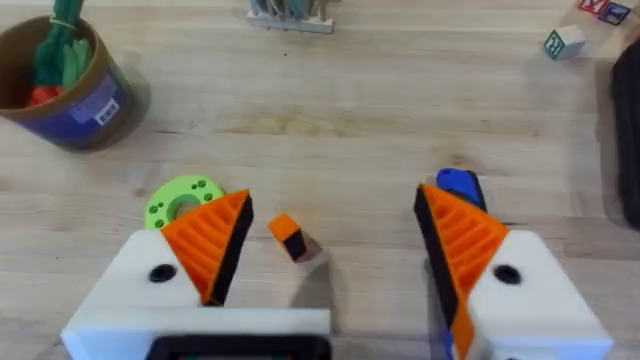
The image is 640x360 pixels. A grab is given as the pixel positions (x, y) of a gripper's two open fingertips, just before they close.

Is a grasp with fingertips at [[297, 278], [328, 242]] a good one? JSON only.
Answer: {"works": false, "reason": "misses"}

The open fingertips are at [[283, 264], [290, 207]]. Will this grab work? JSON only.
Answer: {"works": true}

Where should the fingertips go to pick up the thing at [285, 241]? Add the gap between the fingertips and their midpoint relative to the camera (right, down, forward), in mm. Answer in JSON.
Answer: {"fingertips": [[268, 248], [304, 220]], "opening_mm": 42, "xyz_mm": [-35, 56, 344]}

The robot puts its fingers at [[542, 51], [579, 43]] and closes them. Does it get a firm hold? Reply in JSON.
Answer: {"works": true}

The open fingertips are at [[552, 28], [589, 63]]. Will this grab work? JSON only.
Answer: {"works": true}

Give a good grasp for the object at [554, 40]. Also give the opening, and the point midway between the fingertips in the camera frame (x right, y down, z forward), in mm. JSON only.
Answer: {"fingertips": [[542, 37], [582, 54]], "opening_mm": 55, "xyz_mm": [322, -175, 495]}

